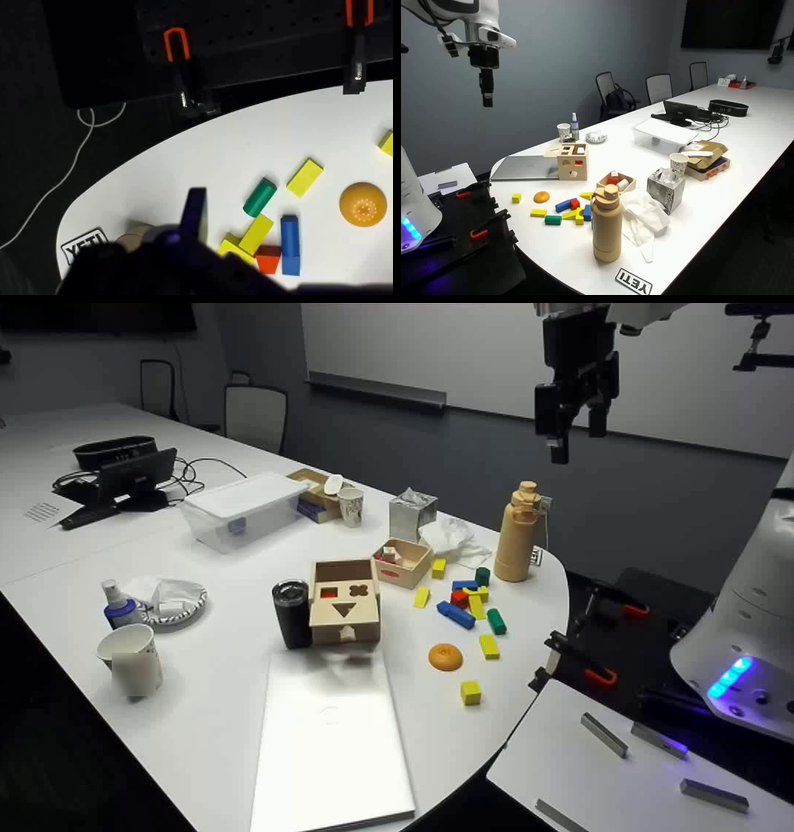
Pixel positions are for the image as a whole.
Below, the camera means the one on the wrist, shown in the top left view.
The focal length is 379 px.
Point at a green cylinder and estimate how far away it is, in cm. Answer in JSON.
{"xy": [259, 198], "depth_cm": 61.3}
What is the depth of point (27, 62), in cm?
162.0
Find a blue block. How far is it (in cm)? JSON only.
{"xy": [290, 242], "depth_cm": 60.8}
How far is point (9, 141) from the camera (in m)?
1.709
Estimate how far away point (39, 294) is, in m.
1.820
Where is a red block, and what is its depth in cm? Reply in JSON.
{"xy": [268, 261], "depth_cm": 62.4}
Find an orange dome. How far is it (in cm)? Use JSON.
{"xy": [363, 204], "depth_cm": 58.4}
